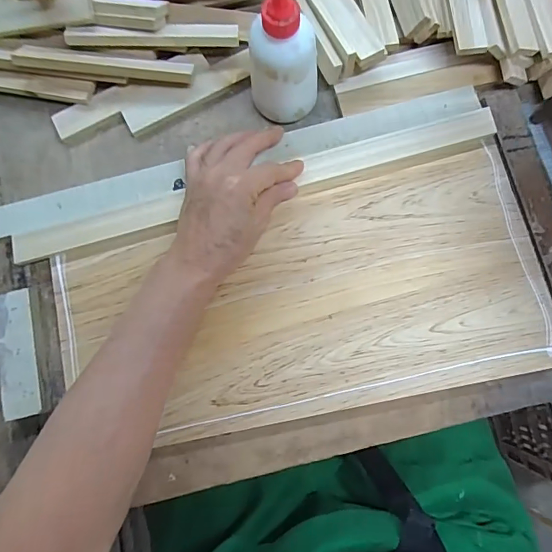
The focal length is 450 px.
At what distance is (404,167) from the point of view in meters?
0.409

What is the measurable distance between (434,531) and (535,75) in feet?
1.426

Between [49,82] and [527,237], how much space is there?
1.551ft

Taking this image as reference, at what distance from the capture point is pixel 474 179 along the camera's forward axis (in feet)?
1.341

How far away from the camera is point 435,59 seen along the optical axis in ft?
1.414

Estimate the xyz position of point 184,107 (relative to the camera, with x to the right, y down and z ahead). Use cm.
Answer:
(-8.9, -16.7, 44.2)

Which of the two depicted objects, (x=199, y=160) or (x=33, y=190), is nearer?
(x=199, y=160)

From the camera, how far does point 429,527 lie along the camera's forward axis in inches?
15.11

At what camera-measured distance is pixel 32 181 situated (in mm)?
436

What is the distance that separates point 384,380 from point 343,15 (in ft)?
1.110

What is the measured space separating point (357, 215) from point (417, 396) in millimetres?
171

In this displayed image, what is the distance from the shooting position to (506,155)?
0.407 metres

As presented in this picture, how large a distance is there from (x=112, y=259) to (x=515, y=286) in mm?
364

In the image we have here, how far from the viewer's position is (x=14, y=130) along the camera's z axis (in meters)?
0.440

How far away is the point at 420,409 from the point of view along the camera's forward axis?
0.386 metres

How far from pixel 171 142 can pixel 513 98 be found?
33.8cm

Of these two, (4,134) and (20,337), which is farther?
(4,134)

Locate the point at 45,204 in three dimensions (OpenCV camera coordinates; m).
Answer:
(-0.203, -0.064, 0.410)

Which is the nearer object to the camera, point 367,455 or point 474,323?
point 474,323

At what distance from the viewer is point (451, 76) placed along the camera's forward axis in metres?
0.430

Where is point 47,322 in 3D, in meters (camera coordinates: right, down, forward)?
(-0.197, 0.039, 0.407)
